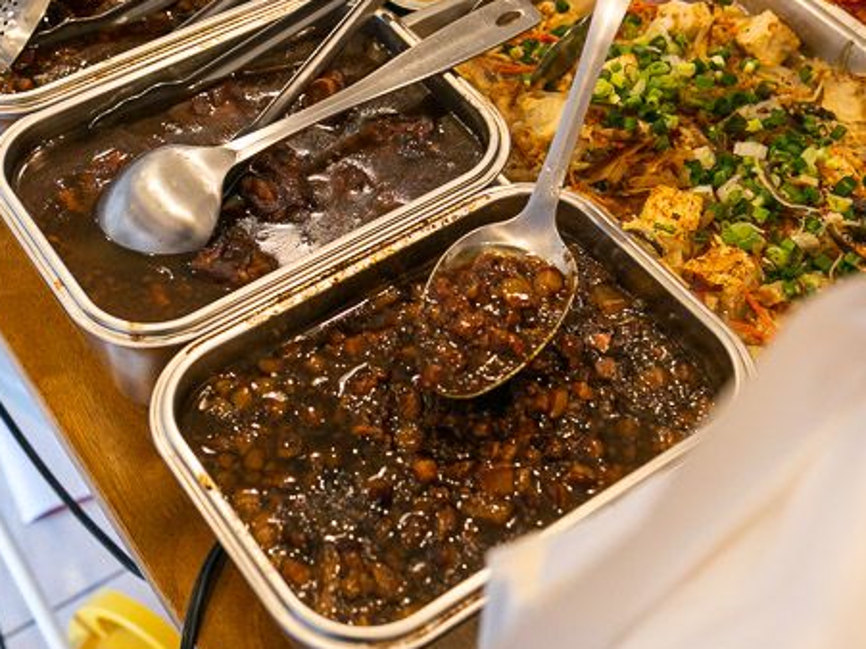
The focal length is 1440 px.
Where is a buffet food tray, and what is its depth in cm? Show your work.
Location: (340, 290)
Edge pixels: (223, 544), (648, 256)
Apparent size = √((648 − 223)² + (544 − 256)²) = 513 px
Actual size ≈ 20.8 cm
Depth = focal length × actual size ÷ apparent size = 1440 × 20.8 ÷ 513 = 58.4 cm
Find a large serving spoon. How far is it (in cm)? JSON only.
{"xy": [553, 173], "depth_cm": 59.9}
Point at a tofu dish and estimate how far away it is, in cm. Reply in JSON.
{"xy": [738, 158], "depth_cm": 71.3}
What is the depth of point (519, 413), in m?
0.582
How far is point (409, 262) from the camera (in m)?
0.625
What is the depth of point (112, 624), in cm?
89.9
